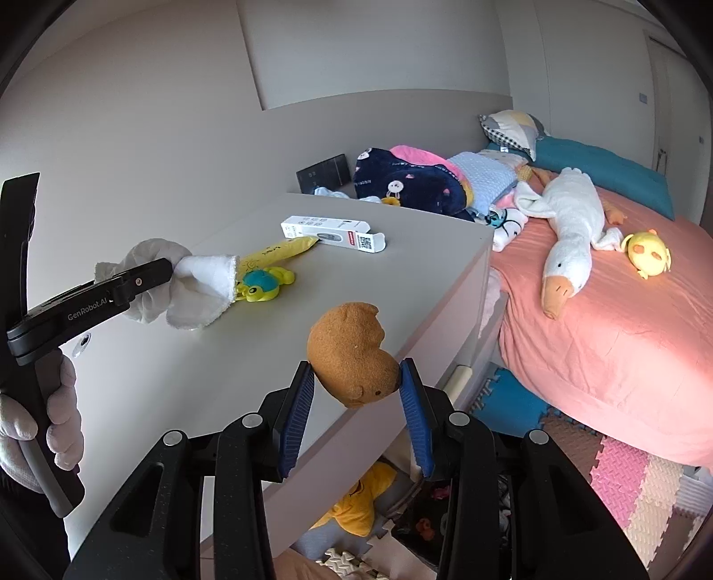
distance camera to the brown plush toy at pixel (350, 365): 10.5 cm
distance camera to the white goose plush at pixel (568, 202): 67.9 cm
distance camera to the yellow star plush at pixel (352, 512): 62.0 cm
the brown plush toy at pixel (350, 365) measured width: 2.9 cm
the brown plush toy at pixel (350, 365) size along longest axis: 4.2 cm
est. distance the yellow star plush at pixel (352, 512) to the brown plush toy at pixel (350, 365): 78.2 cm
